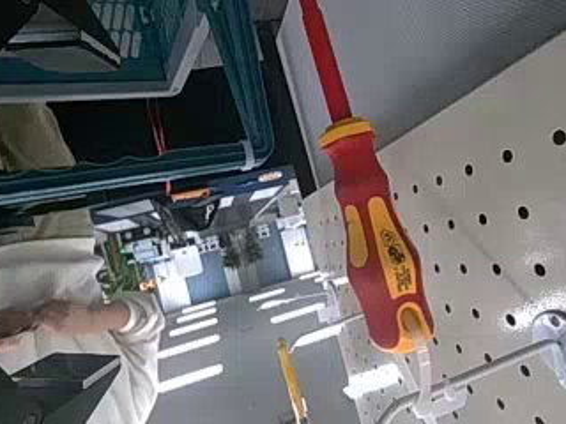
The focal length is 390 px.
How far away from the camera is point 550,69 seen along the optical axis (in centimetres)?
15.1

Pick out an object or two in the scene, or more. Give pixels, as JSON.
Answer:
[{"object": "person", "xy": [55, 308]}, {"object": "crate", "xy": [126, 64]}]

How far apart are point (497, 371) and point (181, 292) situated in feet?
17.588

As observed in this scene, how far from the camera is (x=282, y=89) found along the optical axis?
57.0 cm

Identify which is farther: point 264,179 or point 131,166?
point 264,179

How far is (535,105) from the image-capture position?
0.530ft

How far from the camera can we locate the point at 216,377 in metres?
3.826

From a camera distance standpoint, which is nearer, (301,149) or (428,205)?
(428,205)

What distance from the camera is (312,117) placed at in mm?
520

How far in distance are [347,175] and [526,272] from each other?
0.110m

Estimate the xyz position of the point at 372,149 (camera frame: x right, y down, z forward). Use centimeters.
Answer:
(3.8, -2.7, 16.0)

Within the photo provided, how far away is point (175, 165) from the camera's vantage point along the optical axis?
0.655ft

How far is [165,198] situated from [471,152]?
149.4 cm

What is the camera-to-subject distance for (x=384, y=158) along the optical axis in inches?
11.69

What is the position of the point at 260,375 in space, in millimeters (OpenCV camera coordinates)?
(-209, 1601, 3737)

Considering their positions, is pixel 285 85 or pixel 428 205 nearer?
pixel 428 205

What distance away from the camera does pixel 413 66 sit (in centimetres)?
27.9
